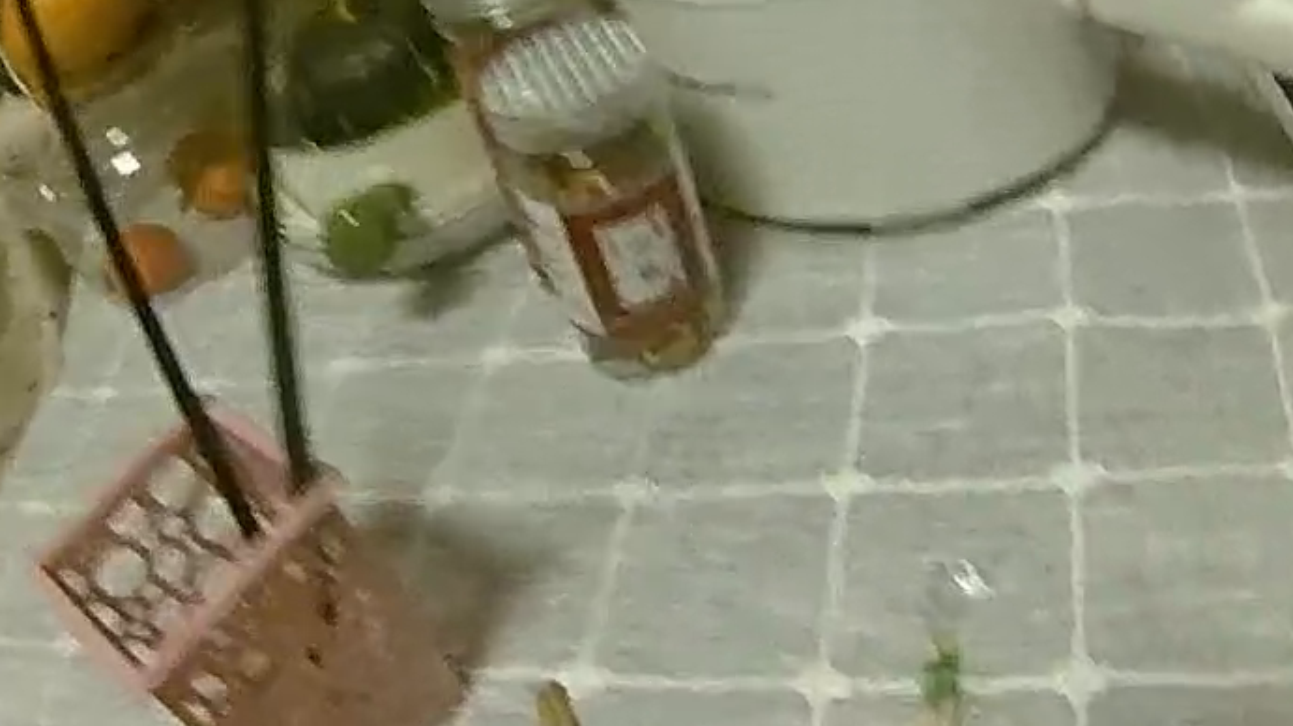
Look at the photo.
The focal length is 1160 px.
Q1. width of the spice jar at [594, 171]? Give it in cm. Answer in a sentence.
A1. For the spice jar at [594, 171], the width is 5.8 cm.

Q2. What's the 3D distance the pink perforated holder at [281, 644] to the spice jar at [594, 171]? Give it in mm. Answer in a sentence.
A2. Between the pink perforated holder at [281, 644] and the spice jar at [594, 171], the distance is 172 mm.

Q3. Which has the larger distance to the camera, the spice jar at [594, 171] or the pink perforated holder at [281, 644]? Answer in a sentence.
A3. Looking at the spice jar at [594, 171] and the pink perforated holder at [281, 644], the one further back is the spice jar.

